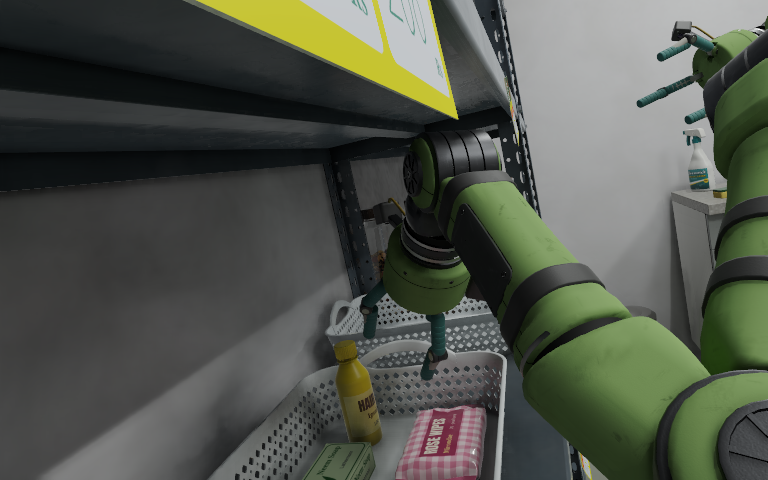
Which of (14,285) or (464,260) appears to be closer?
(464,260)

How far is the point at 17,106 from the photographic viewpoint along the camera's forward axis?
0.747ft

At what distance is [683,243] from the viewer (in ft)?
7.34

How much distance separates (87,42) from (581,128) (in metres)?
2.45

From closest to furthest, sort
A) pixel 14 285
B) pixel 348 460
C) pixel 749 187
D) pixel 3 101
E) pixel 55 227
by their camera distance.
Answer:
pixel 3 101 < pixel 749 187 < pixel 14 285 < pixel 55 227 < pixel 348 460

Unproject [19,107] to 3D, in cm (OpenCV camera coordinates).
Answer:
(-16.8, -6.1, 23.0)

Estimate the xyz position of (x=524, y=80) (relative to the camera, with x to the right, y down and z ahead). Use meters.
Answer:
(0.679, -0.771, 2.405)

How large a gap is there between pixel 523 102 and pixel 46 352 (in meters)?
2.35

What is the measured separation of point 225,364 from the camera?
63.6 cm

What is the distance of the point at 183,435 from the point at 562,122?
2272 millimetres

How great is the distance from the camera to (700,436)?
19.5 cm

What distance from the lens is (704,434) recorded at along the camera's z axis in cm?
19.5

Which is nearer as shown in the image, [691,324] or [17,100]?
[17,100]

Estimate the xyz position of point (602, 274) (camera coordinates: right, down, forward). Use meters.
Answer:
(1.081, 0.171, 2.464)

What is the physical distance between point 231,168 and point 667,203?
2237mm

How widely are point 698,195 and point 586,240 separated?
536 millimetres

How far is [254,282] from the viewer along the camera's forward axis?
0.73 metres

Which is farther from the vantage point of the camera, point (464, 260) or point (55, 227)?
point (55, 227)

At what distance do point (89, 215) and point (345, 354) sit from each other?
30.6 centimetres

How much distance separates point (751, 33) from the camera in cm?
73.0

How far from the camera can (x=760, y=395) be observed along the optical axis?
19.8 cm

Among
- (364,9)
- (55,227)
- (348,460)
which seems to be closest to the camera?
(364,9)

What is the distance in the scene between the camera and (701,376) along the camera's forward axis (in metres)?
0.22
